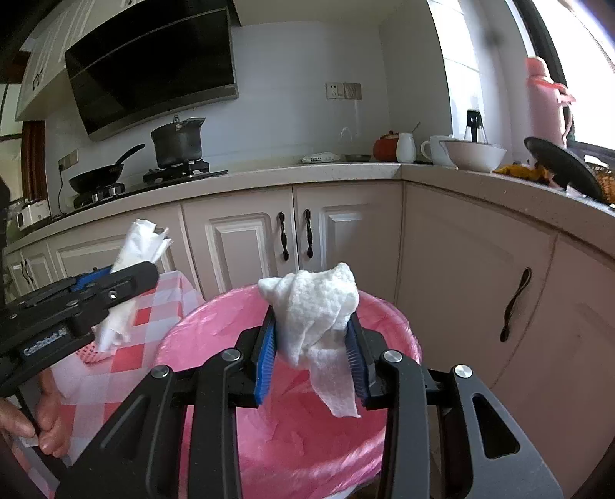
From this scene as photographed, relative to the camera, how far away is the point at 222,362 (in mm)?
73

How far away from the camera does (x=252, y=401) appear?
65 millimetres

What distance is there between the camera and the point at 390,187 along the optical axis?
1.915 feet

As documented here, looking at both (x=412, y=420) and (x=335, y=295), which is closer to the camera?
(x=412, y=420)

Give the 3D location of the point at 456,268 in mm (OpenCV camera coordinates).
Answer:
(289, 29, 401)

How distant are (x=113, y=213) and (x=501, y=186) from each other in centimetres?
87.0

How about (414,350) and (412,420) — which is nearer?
(412,420)

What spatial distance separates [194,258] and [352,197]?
1.502 feet

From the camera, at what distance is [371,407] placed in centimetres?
6.4

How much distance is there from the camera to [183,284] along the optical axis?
47.2 cm

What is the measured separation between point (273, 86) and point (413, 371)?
47.72 inches

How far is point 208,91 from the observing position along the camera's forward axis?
2.639 feet

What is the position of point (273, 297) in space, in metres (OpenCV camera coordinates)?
(-0.017, 0.021, 0.109)

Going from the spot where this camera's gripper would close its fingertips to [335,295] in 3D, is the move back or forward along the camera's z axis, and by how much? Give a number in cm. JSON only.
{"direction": "back", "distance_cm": 3.1}

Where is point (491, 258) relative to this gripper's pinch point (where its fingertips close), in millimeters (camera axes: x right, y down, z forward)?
(293, -29, 173)

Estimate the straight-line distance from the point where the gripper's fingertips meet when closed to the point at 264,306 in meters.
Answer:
0.175

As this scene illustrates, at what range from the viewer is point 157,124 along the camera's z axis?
898 millimetres

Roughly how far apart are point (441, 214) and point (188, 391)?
504 mm

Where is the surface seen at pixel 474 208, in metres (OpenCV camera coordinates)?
(0.282, -0.077, 0.328)

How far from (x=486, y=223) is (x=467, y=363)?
272mm

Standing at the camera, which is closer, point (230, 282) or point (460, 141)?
point (460, 141)

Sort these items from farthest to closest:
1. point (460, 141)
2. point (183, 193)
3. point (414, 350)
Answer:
point (183, 193), point (460, 141), point (414, 350)

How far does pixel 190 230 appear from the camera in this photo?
574 mm

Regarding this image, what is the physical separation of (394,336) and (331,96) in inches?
44.56

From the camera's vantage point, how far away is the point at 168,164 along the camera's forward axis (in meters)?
0.702

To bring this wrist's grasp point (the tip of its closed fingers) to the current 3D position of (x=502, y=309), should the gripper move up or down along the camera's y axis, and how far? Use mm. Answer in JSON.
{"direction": "down", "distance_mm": 52}

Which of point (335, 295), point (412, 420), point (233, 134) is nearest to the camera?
point (412, 420)
